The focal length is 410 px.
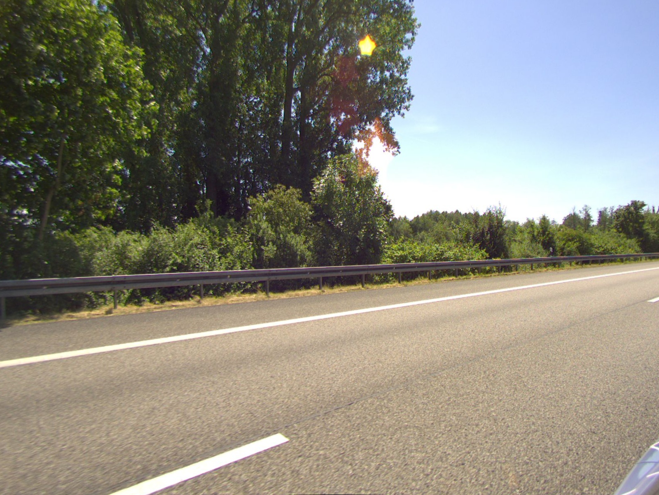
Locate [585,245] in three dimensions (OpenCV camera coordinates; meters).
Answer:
(21.07, -0.16, 33.30)

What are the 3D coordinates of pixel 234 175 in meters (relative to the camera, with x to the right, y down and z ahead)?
(-8.08, -5.85, 34.74)

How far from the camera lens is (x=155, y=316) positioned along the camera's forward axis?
8225 mm

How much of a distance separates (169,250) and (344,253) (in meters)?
7.30

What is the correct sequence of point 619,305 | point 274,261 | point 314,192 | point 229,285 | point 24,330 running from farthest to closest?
point 314,192 → point 274,261 → point 229,285 → point 619,305 → point 24,330

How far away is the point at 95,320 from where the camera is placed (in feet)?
25.4

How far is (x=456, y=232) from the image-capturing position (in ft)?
76.6

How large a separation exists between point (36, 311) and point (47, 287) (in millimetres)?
1729

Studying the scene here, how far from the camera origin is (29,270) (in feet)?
32.1

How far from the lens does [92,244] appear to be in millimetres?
12025

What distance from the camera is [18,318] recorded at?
26.8ft

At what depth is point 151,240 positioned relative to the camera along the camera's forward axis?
39.5 ft

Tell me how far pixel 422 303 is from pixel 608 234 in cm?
3739

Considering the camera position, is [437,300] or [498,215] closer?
[437,300]

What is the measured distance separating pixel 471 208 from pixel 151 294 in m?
20.5

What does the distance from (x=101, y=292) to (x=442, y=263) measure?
12397mm

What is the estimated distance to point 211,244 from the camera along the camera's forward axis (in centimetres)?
1373

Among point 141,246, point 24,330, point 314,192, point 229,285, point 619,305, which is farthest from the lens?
point 314,192

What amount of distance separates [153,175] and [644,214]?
55022 millimetres

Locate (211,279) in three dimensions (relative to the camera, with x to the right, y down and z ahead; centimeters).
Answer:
(-302, 78, 1051)

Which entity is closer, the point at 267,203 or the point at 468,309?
the point at 468,309

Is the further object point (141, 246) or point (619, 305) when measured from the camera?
point (141, 246)

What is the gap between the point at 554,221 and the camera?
101 feet
